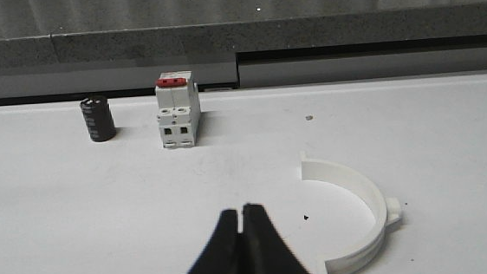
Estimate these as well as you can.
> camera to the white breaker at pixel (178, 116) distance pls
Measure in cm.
45.0
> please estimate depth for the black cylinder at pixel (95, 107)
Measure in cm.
47.5
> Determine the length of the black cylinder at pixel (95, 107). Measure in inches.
2.1
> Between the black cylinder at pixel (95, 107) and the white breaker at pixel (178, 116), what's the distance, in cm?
9.8
